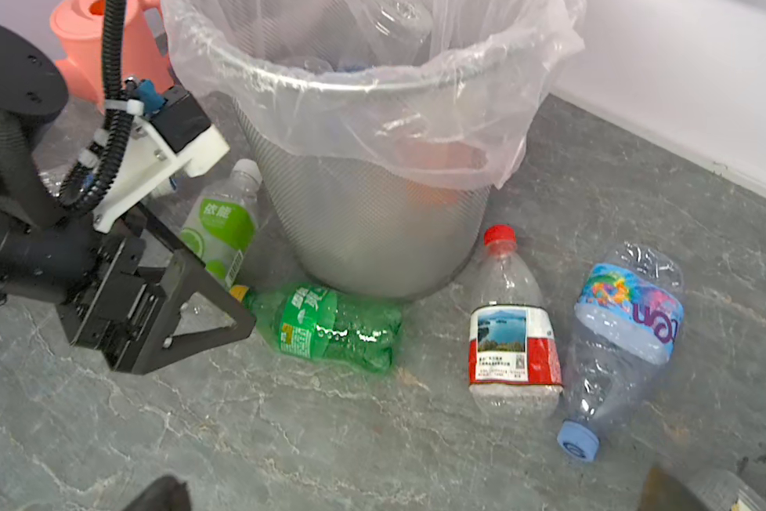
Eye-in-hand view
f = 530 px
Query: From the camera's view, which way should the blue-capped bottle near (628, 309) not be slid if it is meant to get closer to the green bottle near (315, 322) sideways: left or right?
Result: right
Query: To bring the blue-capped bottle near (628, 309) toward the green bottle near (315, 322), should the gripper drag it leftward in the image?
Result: yes
